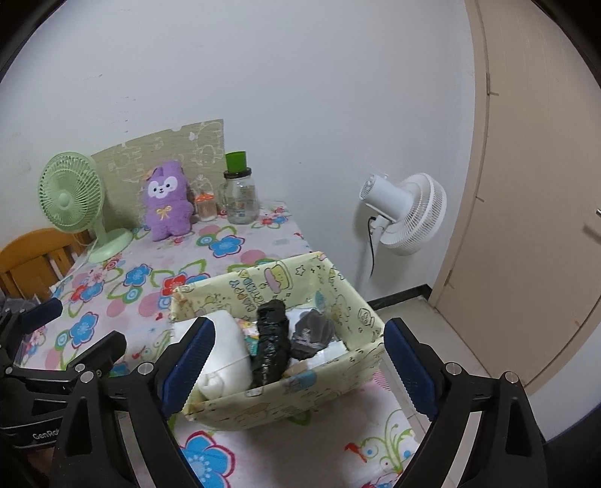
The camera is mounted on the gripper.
the point at [341, 81] distance from viewpoint:
563mm.
the point at [239, 243] range from camera:
520mm.
the point at [137, 228] distance from lens:
622mm.
more distant of the point at [127, 354] / the point at [425, 359]:
The point at [127, 354].
est. distance the point at [341, 81] to the point at [127, 354]:
862mm.
